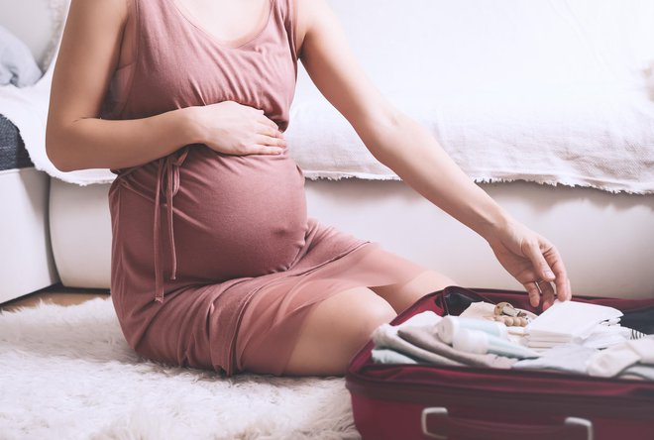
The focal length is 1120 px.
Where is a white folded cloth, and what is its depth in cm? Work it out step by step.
Pixel: (568, 323)
Endpoints: (527, 335), (620, 311)
Size in pixels = sqrt((620 - 527)^2 + (335 - 311)^2) = 96 px
Actual size ≈ 15.2 cm
Depth = focal length * actual size / size in pixels = 1120 * 15.2 / 96 = 177.3 cm
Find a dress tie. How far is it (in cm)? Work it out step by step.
Pixel: (169, 189)
Endpoints: (160, 300), (173, 154)
Size in pixels = sqrt((173 - 160)^2 + (300 - 154)^2) = 147 px
Actual size ≈ 25.7 cm
Depth = focal length * actual size / size in pixels = 1120 * 25.7 / 147 = 195.8 cm
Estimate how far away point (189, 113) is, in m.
1.92
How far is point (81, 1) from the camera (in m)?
1.94
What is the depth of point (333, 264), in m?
2.08
